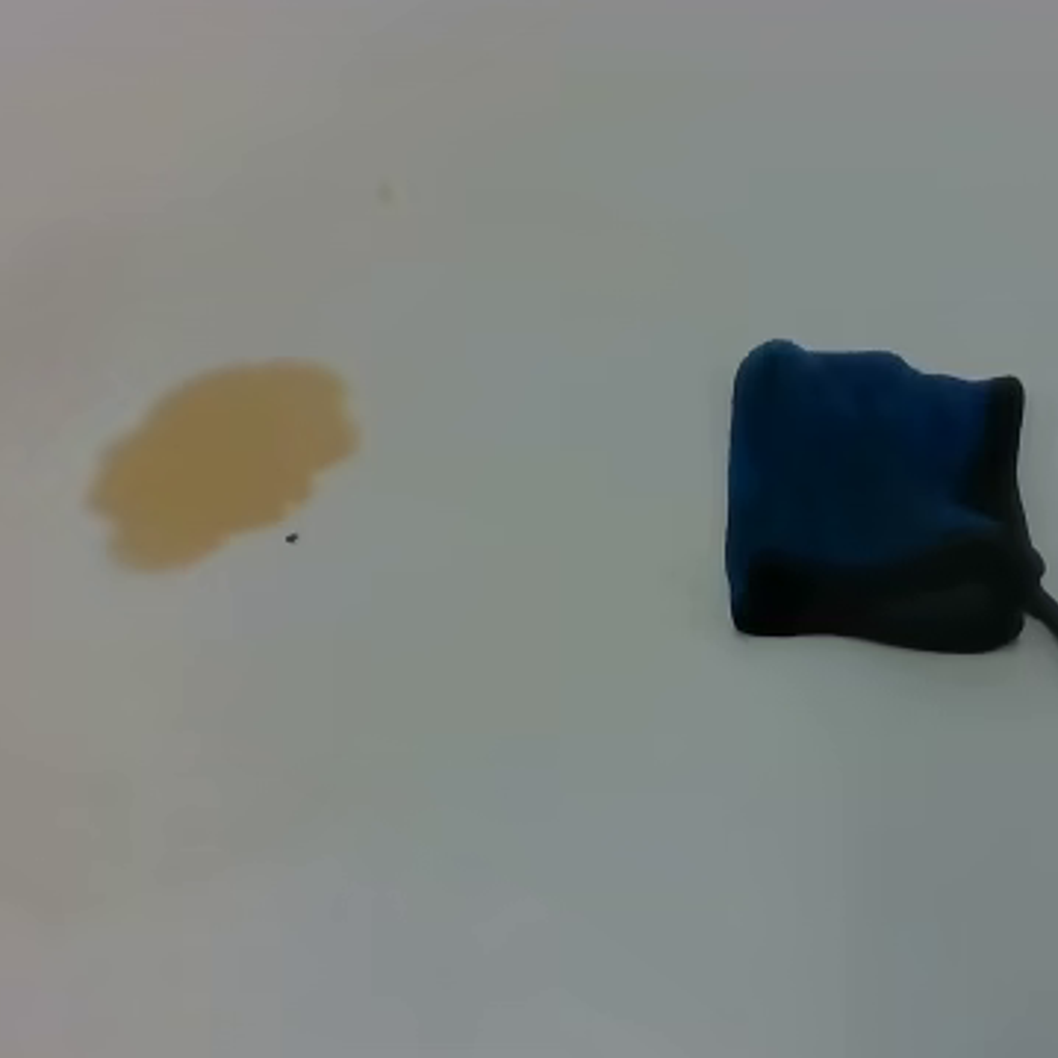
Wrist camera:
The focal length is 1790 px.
What gripper opening do I need for the stain @ (228, 452) (centimeters)? -> 9.1 centimetres.
What distance separates the stain @ (228, 452) from the camera (centimeters)? -> 61.9 centimetres.
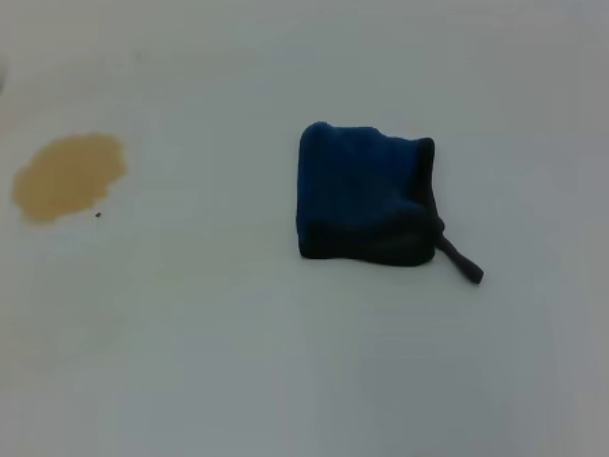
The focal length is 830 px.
What gripper opening do I need for the tea stain (centimeters)? -> 8.5 centimetres.
What distance separates the tea stain from the camera (centimeters)? -> 62.7 centimetres.
